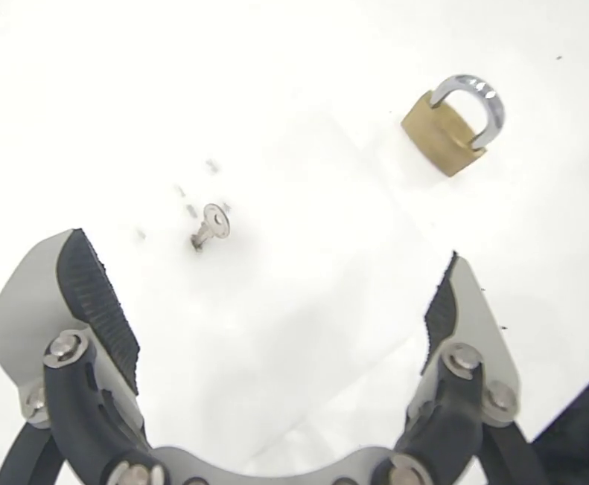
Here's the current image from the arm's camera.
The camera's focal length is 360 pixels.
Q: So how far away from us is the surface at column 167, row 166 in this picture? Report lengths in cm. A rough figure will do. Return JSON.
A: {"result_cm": 20}
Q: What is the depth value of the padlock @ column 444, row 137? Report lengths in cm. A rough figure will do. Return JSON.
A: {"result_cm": 19}
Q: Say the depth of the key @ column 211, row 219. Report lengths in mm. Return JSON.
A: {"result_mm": 195}
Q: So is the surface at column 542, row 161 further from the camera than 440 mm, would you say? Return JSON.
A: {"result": false}
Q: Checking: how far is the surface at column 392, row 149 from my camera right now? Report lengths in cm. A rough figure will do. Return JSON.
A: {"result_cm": 21}
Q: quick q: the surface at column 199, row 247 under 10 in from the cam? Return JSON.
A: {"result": true}
